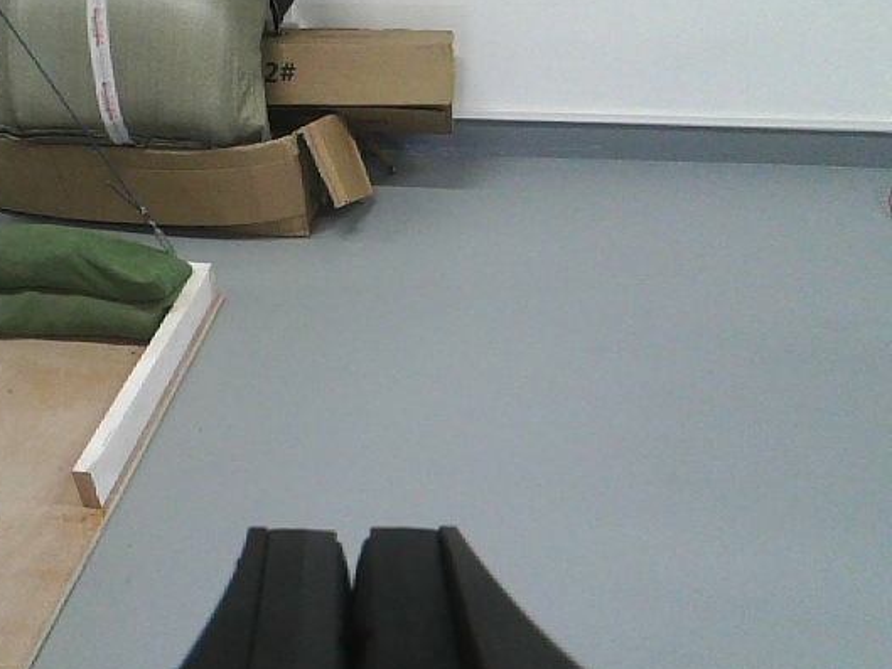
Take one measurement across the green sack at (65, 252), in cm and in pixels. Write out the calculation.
Physical size ≈ 13.2 cm
Endpoints: (62, 290), (68, 228)
Size in the image = √((68 - 62)² + (290 - 228)²) = 62 px
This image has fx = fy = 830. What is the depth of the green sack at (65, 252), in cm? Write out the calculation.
Depth = focal length · physical size / size in the image = 830 · 13.2 / 62 = 176.7 cm
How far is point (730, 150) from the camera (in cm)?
234.7
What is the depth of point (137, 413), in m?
1.459
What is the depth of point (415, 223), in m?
2.139
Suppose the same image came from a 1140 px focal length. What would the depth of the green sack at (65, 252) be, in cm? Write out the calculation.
Depth = focal length · physical size / size in the image = 1140 · 13.2 / 62 = 242.7 cm
